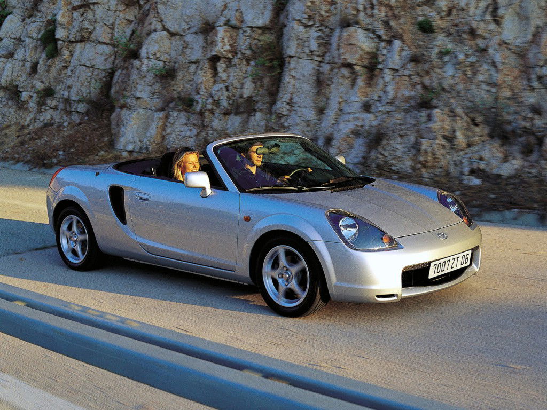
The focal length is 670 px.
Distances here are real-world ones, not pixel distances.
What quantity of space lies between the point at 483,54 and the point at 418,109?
1.39m

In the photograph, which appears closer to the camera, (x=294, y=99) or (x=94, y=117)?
(x=294, y=99)

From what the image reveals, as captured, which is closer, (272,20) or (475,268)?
(475,268)

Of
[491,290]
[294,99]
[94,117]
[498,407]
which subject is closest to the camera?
[498,407]

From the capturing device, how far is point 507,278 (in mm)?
5562

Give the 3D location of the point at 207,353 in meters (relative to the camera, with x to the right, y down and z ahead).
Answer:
(-0.21, 0.46, 2.10)

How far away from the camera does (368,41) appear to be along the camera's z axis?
1213cm

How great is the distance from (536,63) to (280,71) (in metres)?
5.03

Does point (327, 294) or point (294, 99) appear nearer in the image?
point (327, 294)

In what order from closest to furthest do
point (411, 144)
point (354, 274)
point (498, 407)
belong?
point (498, 407), point (354, 274), point (411, 144)

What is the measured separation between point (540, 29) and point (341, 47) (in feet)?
11.3

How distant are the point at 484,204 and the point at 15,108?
14201mm

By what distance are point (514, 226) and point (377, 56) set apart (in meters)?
5.03

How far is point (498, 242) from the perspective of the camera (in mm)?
7023

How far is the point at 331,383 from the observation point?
1.85m

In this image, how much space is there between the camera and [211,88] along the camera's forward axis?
14.5 meters

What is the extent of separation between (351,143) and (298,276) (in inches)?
280

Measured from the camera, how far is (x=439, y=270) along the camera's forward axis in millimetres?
4676

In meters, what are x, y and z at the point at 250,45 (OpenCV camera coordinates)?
(-0.49, -3.35, 14.13)

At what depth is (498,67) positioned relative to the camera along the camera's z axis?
10.9 m

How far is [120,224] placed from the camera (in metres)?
5.86

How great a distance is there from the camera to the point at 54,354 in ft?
13.1

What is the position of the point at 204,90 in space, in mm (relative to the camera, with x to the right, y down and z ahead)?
(-1499, -2483, 14586)
